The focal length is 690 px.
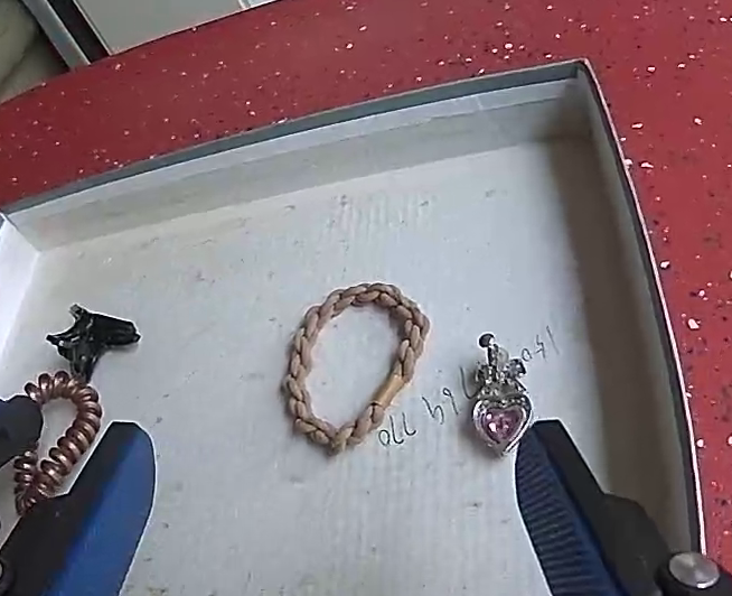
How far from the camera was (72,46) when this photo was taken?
1.021 m

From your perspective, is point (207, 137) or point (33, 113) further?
point (33, 113)

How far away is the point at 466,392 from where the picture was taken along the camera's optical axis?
8.36 inches

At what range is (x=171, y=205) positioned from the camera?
0.307 metres

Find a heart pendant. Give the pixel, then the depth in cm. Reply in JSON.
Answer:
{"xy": [501, 410], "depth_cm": 20.0}

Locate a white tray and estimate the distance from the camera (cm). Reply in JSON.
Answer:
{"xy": [665, 346], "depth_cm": 16.7}

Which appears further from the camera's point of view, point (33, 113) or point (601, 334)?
point (33, 113)

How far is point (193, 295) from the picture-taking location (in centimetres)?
27.8

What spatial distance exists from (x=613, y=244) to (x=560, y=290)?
25mm

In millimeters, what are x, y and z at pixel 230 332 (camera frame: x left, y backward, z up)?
(52, -259, -13)

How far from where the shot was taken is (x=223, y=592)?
0.199 metres

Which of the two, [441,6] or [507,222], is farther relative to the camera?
[441,6]

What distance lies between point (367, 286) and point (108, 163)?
213mm

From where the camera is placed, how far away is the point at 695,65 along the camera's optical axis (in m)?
0.264

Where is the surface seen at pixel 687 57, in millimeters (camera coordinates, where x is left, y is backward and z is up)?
(-144, -269, 104)

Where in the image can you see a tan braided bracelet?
(356, 380)

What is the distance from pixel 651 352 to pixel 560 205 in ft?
0.255

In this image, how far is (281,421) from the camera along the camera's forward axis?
229 millimetres

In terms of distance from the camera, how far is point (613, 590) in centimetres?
7.6

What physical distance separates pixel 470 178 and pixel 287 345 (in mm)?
96

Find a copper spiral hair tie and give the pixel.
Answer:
(59, 431)
